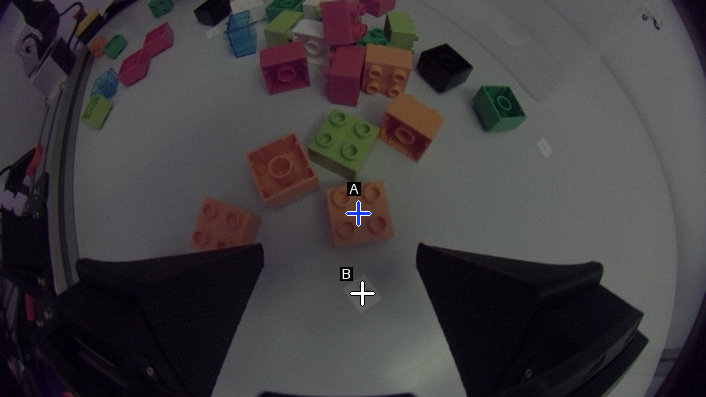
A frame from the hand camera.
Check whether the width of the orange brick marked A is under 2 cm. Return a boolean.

false

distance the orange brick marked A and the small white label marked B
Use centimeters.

4.7 cm

